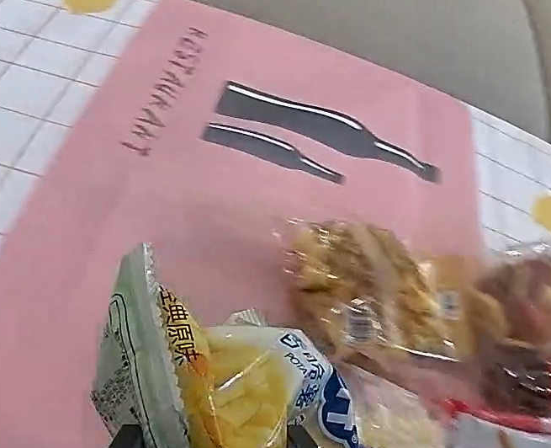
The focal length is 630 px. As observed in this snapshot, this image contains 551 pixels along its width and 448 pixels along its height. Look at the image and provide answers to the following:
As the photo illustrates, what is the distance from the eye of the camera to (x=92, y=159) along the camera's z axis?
1.250 ft

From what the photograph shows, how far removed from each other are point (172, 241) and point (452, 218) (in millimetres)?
212

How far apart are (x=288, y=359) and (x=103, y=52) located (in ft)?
1.21

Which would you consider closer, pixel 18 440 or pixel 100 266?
pixel 18 440

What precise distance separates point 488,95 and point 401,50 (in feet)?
0.33

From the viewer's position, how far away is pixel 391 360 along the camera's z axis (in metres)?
0.32

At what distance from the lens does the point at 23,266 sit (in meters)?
0.32

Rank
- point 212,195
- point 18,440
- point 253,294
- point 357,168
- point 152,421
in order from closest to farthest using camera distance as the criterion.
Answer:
point 152,421, point 18,440, point 253,294, point 212,195, point 357,168

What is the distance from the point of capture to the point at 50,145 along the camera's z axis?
0.38 metres

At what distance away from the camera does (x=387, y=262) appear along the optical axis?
1.155 feet

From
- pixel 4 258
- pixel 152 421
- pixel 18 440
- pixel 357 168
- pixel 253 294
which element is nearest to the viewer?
pixel 152 421

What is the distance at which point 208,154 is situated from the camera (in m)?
0.41

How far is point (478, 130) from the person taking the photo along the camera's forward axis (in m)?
0.55

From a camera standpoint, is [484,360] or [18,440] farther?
[484,360]

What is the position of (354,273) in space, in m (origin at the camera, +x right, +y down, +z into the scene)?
(0.042, 0.026, 0.333)

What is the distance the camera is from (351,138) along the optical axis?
0.47 m

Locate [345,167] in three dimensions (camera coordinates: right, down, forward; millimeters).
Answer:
(50, -41, 447)

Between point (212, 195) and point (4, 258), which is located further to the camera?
point (212, 195)

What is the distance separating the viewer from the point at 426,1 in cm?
68.2

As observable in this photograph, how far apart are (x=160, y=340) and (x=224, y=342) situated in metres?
0.03

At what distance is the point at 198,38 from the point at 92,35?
0.09 m

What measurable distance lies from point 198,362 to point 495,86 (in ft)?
1.88

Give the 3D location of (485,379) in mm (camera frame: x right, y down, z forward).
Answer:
(129, 91, 356)
